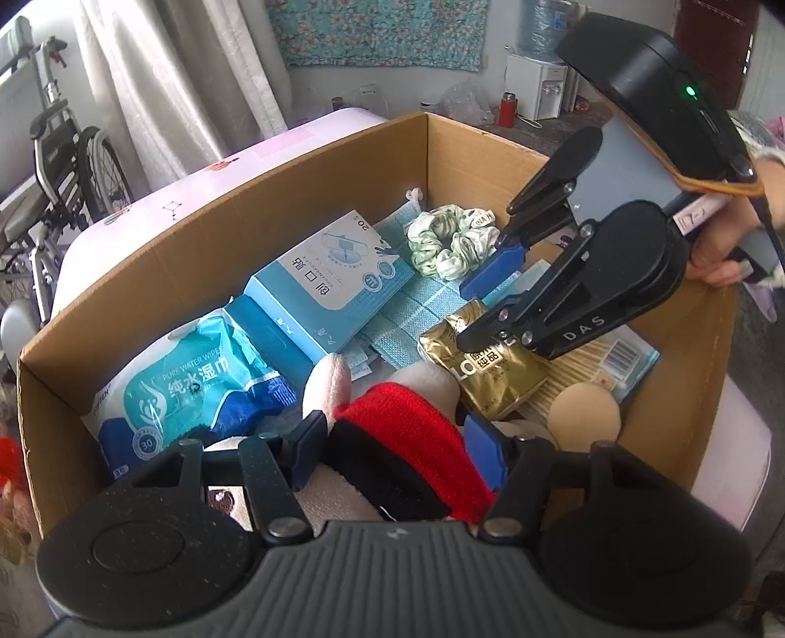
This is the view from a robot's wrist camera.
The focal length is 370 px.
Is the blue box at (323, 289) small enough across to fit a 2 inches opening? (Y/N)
N.
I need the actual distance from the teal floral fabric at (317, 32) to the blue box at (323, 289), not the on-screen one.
50.9 inches.
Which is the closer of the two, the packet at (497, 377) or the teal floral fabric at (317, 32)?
The packet.
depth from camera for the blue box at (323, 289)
9.2 inches.
